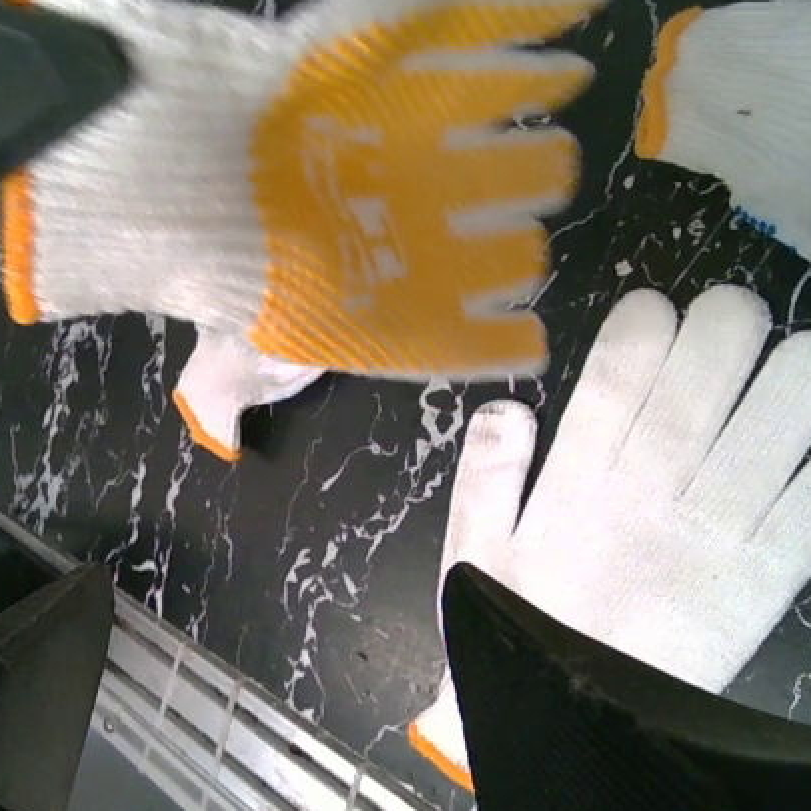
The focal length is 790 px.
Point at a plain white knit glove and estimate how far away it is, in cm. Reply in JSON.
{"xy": [670, 534], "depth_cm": 30.5}
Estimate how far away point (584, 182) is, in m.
0.336
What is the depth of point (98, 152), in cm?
16.1
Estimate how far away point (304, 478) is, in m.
0.425
